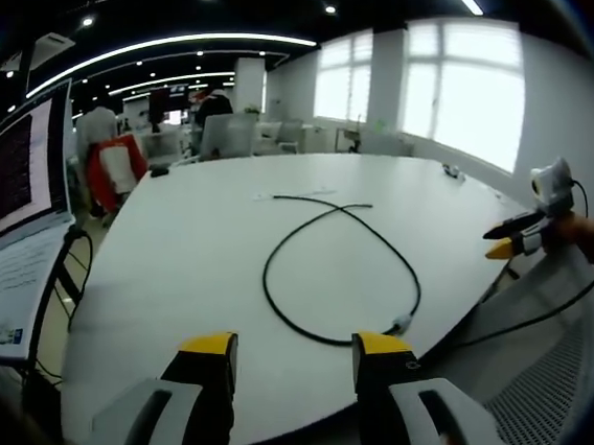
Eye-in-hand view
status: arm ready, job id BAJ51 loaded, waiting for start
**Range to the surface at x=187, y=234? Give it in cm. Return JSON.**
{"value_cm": 47.5}

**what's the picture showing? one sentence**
a gripper's view of a looped black cable on a white table in an office.

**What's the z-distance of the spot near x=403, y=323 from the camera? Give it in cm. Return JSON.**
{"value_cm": 27.0}

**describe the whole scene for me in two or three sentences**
a black cable lies in a crossed loop on a big white table, with two yellow-tipped gripper fingers at the bottom of the view. another yellow-tipped gripper reaches in from the right, and there's a screen along the left edge. behind the table is an office with chairs, bright windows and strip lights on a dark ceiling.

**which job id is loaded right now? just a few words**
job id BAJ51

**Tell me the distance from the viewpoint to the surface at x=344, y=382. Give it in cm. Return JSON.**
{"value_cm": 21.0}

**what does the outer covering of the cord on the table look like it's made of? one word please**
rubber

